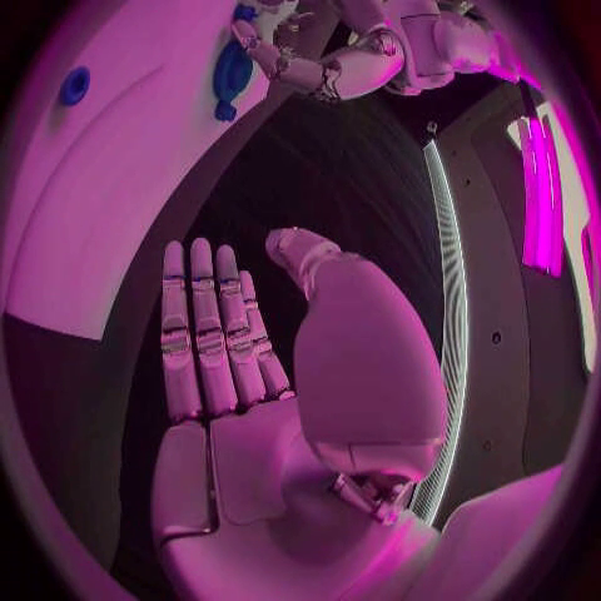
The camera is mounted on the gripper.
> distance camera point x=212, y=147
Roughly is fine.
Looks like 17 centimeters.
